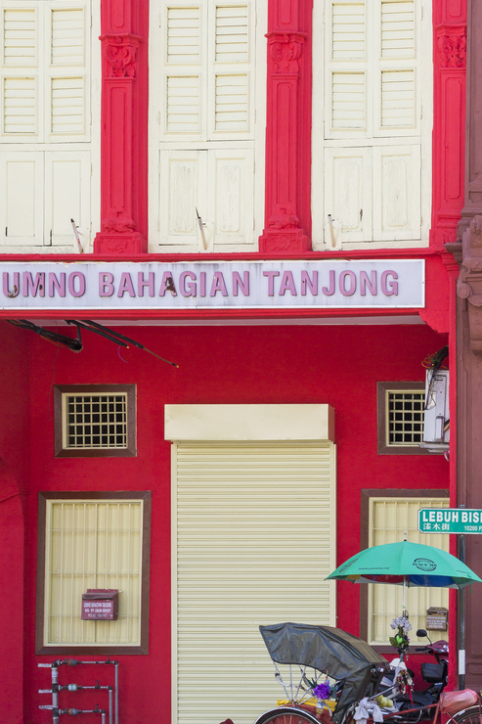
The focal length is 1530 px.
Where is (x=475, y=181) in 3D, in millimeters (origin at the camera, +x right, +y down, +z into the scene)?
(2467, -1896, 16009)

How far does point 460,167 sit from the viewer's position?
16236mm

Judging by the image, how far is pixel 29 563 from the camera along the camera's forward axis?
62.4 feet

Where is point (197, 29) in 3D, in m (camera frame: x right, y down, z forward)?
(-0.48, -3.69, 16.87)

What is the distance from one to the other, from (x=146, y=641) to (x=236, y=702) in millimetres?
1314

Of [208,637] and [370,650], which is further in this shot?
[208,637]

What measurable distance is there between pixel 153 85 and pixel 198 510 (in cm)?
517

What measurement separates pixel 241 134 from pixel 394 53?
1893 millimetres

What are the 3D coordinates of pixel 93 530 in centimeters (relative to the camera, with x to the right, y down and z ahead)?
(-183, 209, 1898)

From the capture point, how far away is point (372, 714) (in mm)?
14350

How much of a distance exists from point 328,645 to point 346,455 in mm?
4812

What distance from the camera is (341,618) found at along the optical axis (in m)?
18.4

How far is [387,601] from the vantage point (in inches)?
722

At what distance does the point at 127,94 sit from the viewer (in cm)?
1672

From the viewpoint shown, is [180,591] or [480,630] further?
[180,591]

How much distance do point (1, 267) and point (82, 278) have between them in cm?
90

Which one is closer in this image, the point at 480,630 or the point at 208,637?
the point at 480,630

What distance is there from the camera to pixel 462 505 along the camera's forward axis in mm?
15778

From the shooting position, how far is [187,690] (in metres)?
18.4

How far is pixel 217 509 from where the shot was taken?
18560mm

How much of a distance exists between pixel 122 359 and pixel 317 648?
19.8 ft
